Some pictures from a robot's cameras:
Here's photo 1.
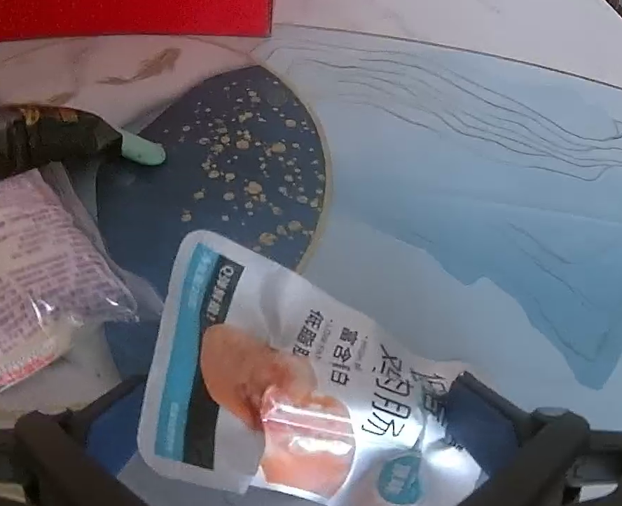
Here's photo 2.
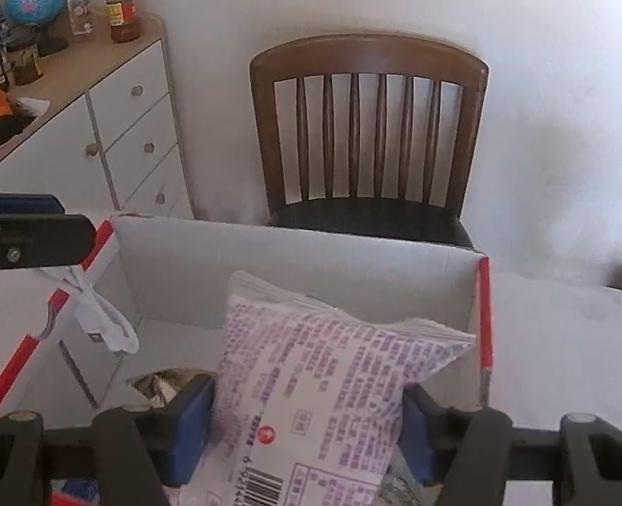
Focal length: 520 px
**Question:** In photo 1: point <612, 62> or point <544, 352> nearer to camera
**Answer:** Point <544, 352>.

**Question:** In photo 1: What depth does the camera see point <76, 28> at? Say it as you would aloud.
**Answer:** Twenty-eight centimetres.

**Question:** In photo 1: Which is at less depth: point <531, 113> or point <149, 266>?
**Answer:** Point <149, 266>.

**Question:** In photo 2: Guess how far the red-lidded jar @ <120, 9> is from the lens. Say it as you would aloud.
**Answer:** Ninety-five centimetres.

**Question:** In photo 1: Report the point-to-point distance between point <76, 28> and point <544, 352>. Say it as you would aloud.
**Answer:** Thirty-one centimetres.

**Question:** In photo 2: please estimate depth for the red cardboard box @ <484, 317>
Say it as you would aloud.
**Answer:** Twenty-nine centimetres.

